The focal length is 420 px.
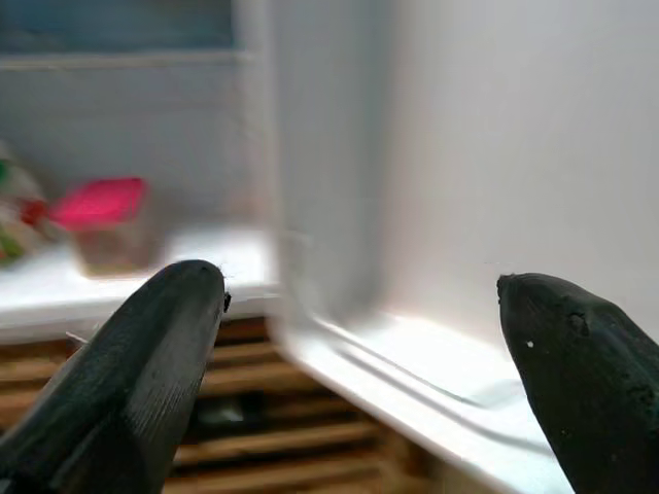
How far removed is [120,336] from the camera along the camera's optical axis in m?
0.064

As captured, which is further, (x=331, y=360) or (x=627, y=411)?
(x=331, y=360)

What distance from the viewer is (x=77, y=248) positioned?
1.236 ft

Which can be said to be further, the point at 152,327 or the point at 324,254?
the point at 324,254

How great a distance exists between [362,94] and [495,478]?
0.600 feet

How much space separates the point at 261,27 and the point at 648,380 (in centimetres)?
17.4

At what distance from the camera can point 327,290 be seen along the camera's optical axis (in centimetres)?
23.5

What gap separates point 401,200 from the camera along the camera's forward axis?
232 millimetres

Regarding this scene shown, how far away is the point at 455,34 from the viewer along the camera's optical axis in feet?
0.587

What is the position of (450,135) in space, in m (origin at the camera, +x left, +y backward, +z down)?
(-0.058, -0.197, -0.052)

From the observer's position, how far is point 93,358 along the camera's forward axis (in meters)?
0.061

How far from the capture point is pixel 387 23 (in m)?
0.198

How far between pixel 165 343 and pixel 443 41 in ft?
0.576

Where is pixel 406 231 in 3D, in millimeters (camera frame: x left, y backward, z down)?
(-44, -237, -7)

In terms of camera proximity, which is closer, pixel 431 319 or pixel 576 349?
pixel 576 349

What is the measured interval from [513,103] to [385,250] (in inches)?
4.24

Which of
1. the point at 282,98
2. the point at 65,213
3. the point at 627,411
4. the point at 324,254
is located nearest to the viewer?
the point at 627,411

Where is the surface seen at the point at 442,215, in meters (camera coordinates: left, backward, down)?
(-0.059, -0.216, -0.015)

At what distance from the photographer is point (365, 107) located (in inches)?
8.40

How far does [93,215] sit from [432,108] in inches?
12.75

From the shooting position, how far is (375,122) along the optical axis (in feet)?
0.715

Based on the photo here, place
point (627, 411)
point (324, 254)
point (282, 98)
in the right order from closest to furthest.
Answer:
point (627, 411), point (282, 98), point (324, 254)

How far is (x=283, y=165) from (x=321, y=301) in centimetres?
8.0
